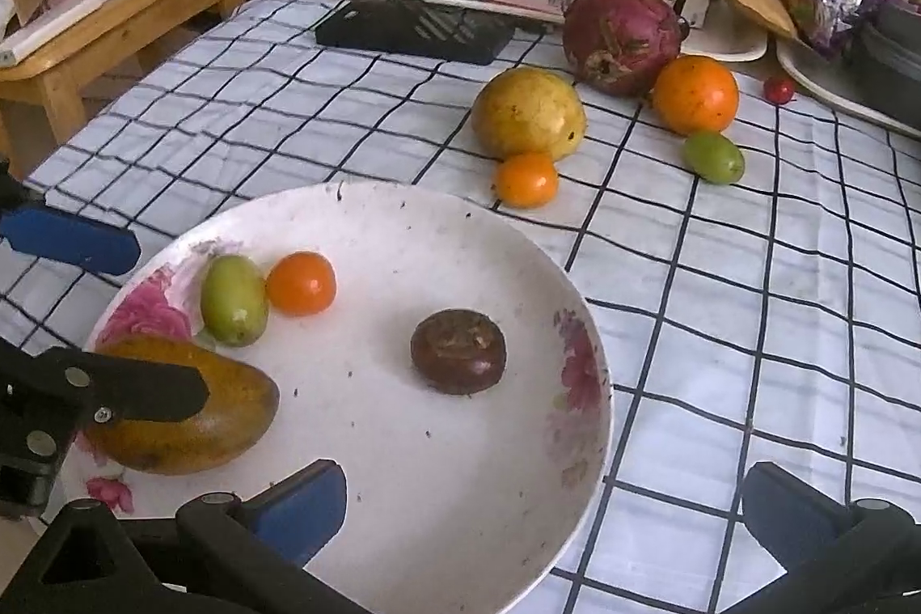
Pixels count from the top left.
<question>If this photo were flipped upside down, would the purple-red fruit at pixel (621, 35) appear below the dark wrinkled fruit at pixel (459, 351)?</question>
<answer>Yes</answer>
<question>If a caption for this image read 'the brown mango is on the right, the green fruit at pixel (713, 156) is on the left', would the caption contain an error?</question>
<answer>Yes</answer>
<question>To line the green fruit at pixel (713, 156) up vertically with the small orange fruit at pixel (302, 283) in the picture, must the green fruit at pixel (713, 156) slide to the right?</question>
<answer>No</answer>
